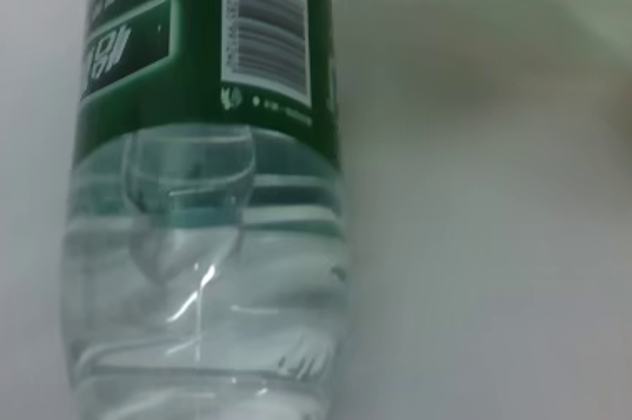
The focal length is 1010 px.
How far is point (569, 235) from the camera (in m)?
0.248
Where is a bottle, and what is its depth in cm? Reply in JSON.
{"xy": [205, 255], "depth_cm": 19.0}
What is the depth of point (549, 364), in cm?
23.2
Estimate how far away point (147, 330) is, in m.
0.185
